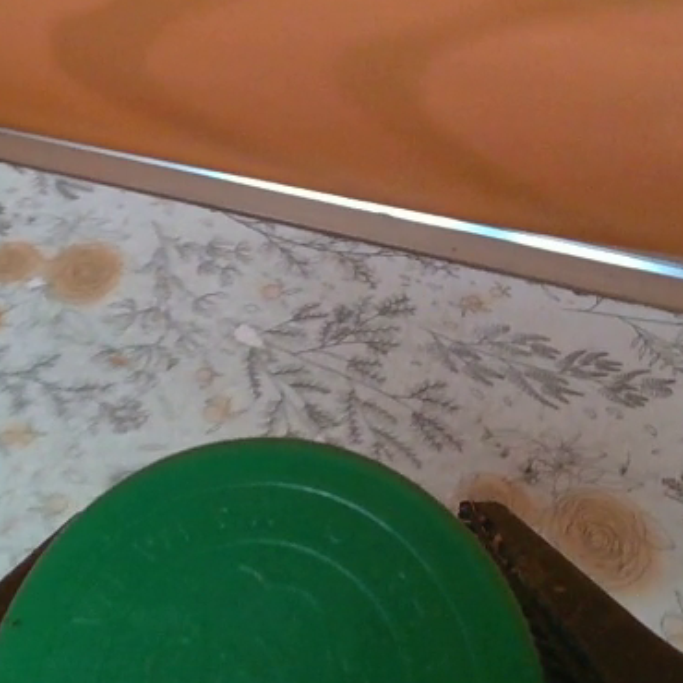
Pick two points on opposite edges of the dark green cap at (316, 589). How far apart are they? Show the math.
Actual span ≈ 4.5 cm
Opposite edges: (19, 589), (508, 589)
Span in pixels = 508 − 19 = 489 px
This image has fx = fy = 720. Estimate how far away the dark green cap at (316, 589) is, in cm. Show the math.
Distance from the camera = focal length × actual span ÷ span in pixels = 720 × 4.5 ÷ 489 = 6.6 cm
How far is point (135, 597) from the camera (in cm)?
6.3
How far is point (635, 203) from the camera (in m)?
0.36
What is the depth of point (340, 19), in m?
0.34
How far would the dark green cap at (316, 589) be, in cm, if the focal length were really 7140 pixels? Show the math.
Distance from the camera = focal length × actual span ÷ span in pixels = 7140 × 4.5 ÷ 489 = 65.7 cm
